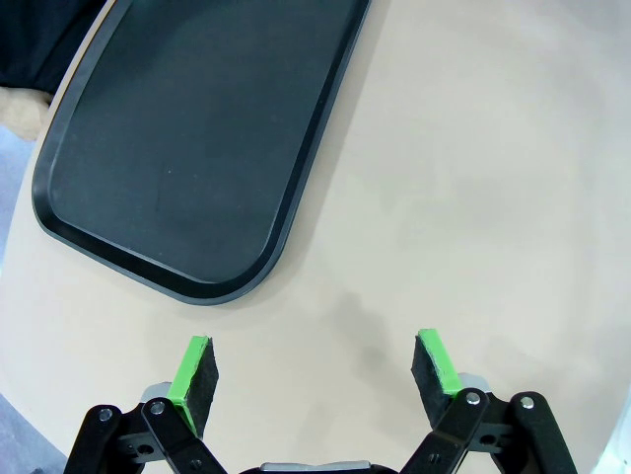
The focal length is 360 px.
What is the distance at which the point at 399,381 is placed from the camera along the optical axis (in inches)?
8.58

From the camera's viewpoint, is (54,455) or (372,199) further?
(54,455)

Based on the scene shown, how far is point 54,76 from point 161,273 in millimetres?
367

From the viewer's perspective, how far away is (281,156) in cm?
23.9

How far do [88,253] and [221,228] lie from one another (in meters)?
0.118

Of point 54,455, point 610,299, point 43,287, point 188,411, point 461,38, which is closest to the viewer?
point 188,411

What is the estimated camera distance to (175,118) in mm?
256

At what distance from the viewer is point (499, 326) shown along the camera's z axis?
21.1 centimetres

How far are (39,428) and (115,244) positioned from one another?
0.785ft

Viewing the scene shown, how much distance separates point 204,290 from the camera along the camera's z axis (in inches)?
9.11

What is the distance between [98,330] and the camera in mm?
255

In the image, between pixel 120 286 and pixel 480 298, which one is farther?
pixel 120 286

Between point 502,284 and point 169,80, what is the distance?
30.0 centimetres

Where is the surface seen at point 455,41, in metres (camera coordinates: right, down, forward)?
(0.109, -0.156, 0.231)

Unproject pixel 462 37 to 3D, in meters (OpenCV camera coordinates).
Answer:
(0.116, -0.162, 0.230)

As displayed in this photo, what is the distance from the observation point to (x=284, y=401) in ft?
0.747

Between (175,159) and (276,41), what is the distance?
0.396ft

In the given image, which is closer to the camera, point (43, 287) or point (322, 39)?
point (322, 39)

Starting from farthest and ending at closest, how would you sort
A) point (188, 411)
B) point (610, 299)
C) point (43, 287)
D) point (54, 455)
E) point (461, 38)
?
point (54, 455)
point (43, 287)
point (461, 38)
point (610, 299)
point (188, 411)

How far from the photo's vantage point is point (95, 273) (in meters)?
0.260

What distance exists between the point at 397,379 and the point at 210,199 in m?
0.177

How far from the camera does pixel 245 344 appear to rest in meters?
0.235

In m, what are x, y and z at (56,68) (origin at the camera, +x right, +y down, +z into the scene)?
(-0.347, -0.236, 0.347)
